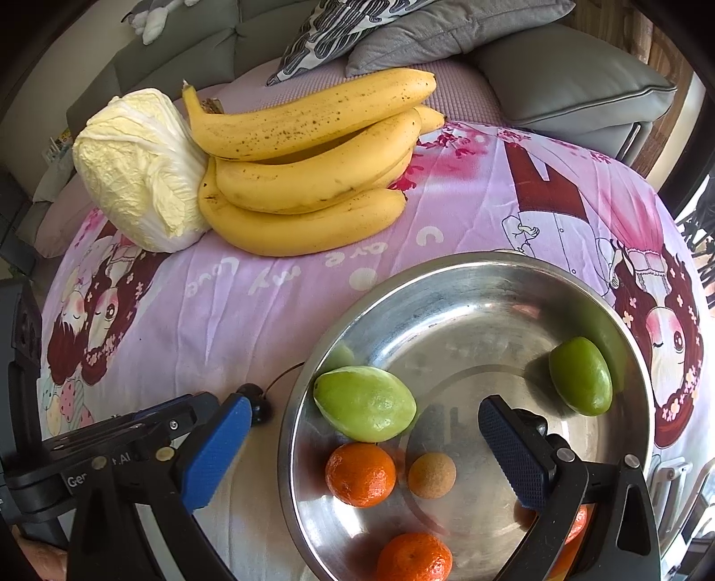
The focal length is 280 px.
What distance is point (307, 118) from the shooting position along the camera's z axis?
0.141 metres

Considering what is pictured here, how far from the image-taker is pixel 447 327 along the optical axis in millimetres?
170

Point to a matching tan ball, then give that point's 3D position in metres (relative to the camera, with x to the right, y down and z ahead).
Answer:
[431,476], at (0.036, 0.083, 0.122)

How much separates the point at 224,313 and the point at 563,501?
0.229m

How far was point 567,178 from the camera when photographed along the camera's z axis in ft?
0.680

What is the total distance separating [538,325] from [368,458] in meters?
0.138

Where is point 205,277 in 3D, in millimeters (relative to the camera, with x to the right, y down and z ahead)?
(-139, -34, 213)

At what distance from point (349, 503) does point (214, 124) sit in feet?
0.826

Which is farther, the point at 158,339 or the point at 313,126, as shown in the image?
the point at 158,339

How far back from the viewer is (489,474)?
5.28 inches

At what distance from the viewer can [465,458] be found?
0.141 metres

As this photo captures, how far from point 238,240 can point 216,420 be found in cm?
16.0

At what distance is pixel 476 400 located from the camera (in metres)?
0.153

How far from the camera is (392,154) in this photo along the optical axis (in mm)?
167

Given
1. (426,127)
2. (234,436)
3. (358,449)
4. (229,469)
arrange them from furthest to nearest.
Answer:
(426,127)
(229,469)
(358,449)
(234,436)

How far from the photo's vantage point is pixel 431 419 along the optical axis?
15.3cm

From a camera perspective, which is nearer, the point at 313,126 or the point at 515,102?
the point at 313,126

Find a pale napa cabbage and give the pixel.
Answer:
(138, 170)

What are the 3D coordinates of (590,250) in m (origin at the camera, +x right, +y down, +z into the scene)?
(0.200, -0.057, 0.175)

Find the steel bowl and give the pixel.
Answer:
(446, 285)
